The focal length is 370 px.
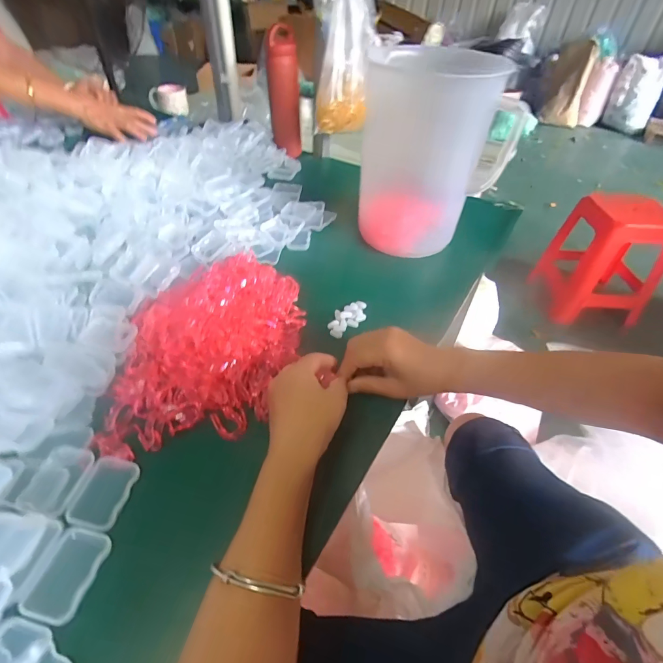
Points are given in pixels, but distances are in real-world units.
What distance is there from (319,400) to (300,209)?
427 millimetres

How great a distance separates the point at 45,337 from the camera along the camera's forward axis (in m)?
0.390

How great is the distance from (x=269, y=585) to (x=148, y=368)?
25.4cm

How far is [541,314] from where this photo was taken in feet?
6.152

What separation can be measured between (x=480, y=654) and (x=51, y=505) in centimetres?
39.3

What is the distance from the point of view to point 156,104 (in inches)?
52.94

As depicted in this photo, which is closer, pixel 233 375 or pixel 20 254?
pixel 233 375

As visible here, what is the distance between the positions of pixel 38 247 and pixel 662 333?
2.066 metres

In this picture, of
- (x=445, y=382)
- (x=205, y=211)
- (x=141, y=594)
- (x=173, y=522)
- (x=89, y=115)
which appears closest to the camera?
(x=445, y=382)

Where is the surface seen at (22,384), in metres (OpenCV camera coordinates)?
(-0.287, 0.049, 0.346)

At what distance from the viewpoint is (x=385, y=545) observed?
34.86 inches

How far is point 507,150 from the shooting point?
0.469 m

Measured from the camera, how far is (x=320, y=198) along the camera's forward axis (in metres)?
0.845

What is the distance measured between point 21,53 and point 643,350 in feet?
8.041

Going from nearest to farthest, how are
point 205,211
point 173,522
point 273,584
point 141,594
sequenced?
1. point 273,584
2. point 141,594
3. point 173,522
4. point 205,211

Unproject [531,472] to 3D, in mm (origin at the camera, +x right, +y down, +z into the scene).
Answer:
(283, 199, 527)

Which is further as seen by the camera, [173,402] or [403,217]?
[403,217]

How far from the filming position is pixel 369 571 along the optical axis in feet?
1.460

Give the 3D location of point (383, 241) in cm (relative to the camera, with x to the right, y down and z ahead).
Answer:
(8.3, -14.3, 59.5)

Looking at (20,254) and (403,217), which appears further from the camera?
(403,217)

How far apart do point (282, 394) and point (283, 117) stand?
736 mm

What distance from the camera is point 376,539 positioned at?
2.932ft

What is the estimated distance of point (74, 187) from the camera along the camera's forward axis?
574 mm
